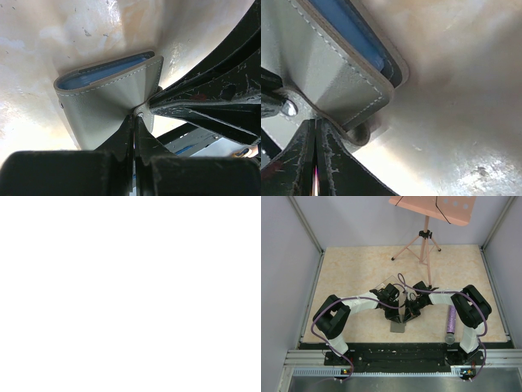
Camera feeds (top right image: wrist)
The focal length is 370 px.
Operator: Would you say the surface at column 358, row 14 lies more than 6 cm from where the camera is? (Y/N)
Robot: Y
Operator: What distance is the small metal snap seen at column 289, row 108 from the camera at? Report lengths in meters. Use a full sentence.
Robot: The estimated depth of the small metal snap seen at column 289, row 108 from the camera is 0.143 m.
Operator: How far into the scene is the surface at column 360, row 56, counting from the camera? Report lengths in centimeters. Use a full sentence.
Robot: Seen from the camera, the surface at column 360, row 56 lies at a depth of 11.2 cm.
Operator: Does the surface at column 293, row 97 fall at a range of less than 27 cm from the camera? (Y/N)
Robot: Y
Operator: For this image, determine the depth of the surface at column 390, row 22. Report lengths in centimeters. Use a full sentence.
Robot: Measured from the camera, the surface at column 390, row 22 is 11.3 cm away.
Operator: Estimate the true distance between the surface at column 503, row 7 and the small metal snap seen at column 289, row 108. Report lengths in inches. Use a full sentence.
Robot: Going straight from the surface at column 503, row 7 to the small metal snap seen at column 289, row 108 covers 3.5 in.
